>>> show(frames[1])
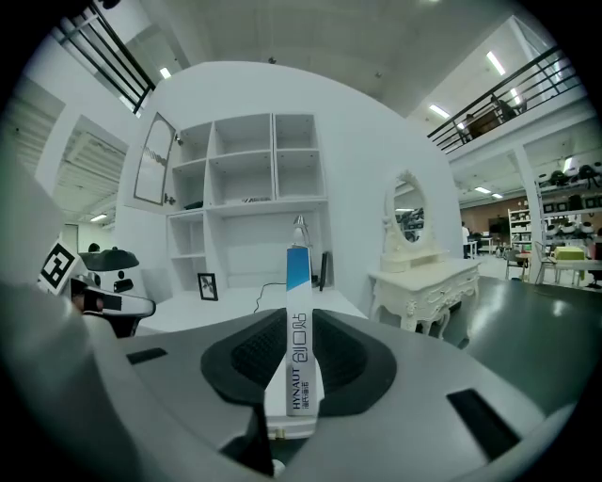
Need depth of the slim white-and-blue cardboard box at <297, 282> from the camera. 116 millimeters, roughly.
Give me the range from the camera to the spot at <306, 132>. Approximately 931 millimeters.
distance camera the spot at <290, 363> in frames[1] Depth: 93 millimeters.
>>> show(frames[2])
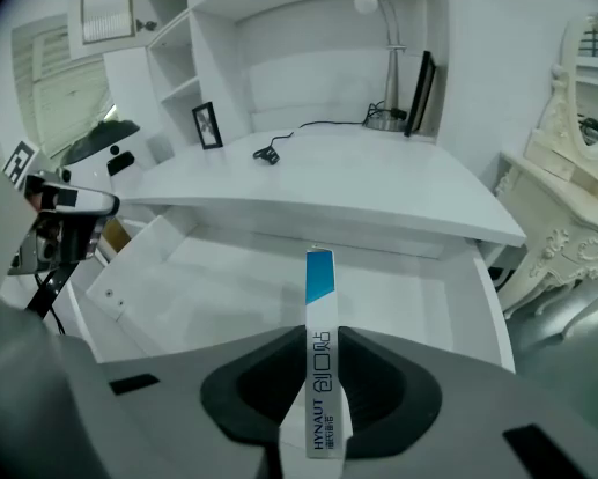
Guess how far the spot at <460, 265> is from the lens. It's about 167 millimeters away.
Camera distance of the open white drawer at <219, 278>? The open white drawer at <219, 278> sits about 288 millimeters away.
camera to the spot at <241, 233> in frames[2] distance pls Maybe 368 millimeters.
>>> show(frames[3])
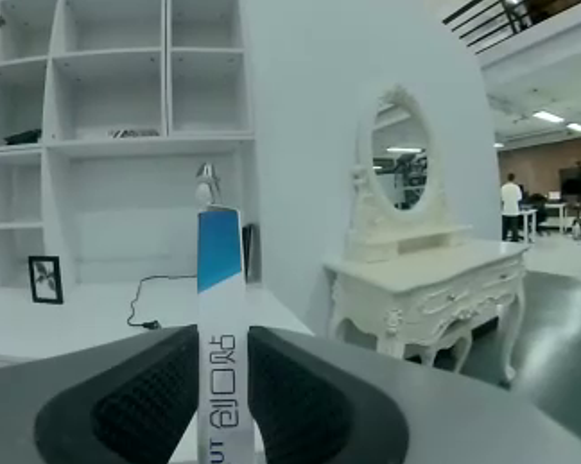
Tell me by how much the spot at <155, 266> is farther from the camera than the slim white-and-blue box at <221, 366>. Around 871 millimeters deeper.
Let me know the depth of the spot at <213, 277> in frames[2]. It's roughly 292 millimeters from the lens.
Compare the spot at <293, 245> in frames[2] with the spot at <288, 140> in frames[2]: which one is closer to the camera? The spot at <293, 245> in frames[2] is in front.
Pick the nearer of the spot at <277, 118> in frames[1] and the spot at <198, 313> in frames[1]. The spot at <198, 313> in frames[1] is nearer.
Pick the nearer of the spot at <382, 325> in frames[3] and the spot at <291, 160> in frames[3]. The spot at <382, 325> in frames[3] is closer to the camera.
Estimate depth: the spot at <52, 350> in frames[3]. Somewhere near 405 millimeters.
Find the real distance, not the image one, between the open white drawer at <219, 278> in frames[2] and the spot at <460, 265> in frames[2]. Approximately 365 millimeters.
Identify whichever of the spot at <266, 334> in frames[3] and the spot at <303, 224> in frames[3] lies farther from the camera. The spot at <303, 224> in frames[3] is deeper.
